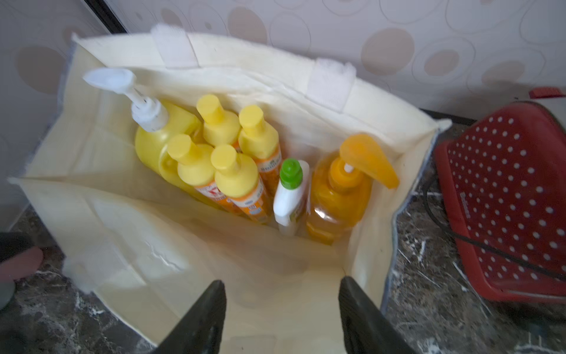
Q: Hand placement for shoving the big yellow white-pump bottle at (159, 138) away from the gripper: right or left side of it, from the camera's view?
A) right
B) left
A: A)
Q: Which side of the image is free of the big yellow white-pump bottle at (159, 138), left or right?
A) left
B) right
A: B)
